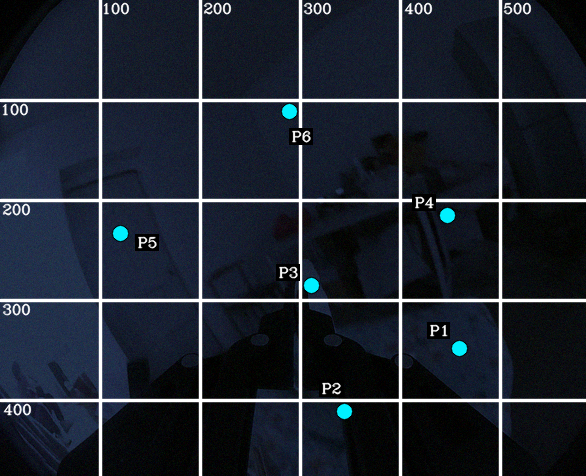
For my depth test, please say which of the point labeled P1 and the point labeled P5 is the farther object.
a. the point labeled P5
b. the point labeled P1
a
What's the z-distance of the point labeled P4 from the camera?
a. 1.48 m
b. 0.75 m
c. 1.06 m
a
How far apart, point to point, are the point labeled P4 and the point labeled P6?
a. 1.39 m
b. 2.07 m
b
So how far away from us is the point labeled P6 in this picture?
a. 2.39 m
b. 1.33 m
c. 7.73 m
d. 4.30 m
a
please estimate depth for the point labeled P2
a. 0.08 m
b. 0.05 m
b
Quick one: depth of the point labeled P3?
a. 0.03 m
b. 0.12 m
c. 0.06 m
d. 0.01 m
b
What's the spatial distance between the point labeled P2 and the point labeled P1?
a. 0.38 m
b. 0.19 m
a
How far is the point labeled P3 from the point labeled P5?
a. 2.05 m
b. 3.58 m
a
